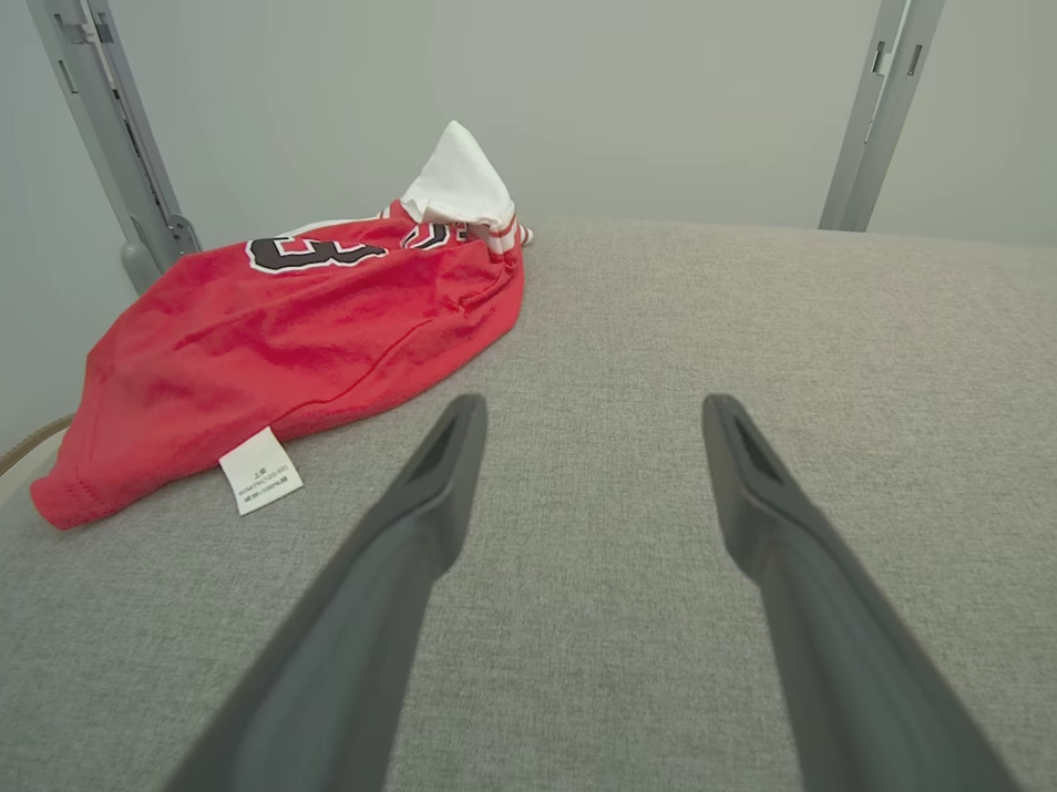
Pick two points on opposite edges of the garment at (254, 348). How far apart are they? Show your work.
Real span ≈ 27.8 cm
Opposite edges: (61, 446), (515, 218)
Apparent span = sqrt((515 - 61)^2 + (446 - 218)^2) = 508 px
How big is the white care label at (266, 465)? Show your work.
Real span ≈ 2.6 cm
Opposite edges: (231, 483), (287, 455)
Apparent span = sqrt((287 - 231)^2 + (483 - 455)^2) = 63 px
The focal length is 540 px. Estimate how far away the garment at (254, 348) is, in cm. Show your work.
Distance = focal length * real span / apparent span = 540 * 27.8 / 508 = 29.6 cm
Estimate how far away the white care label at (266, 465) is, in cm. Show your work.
Distance = focal length * real span / apparent span = 540 * 2.6 / 63 = 22.3 cm
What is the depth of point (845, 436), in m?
0.26
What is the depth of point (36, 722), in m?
0.17
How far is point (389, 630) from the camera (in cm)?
6.6
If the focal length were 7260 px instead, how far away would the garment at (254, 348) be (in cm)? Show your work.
Distance = focal length * real span / apparent span = 7260 * 27.8 / 508 = 397.3 cm
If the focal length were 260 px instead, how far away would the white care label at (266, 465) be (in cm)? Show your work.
Distance = focal length * real span / apparent span = 260 * 2.6 / 63 = 10.7 cm
